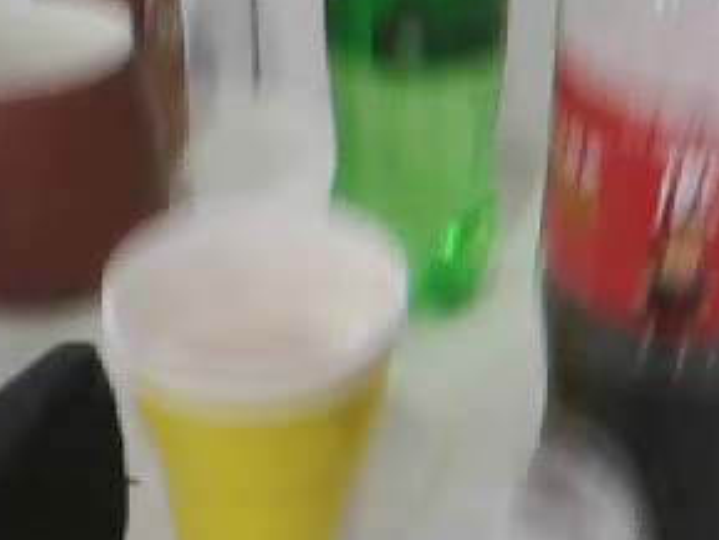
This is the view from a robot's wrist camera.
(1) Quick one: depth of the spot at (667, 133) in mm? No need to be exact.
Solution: 246 millimeters
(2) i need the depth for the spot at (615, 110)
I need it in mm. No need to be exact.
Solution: 252 millimeters
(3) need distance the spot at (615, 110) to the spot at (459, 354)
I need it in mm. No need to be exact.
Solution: 228 millimeters
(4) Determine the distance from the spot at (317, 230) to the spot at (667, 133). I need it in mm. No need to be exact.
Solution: 145 millimeters
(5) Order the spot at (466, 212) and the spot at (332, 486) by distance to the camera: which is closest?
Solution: The spot at (332, 486)
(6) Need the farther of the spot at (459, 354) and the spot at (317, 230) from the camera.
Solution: The spot at (459, 354)
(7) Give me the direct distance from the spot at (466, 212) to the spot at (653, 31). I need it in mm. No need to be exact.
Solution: 226 millimeters
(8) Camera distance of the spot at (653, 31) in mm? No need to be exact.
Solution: 241 millimeters
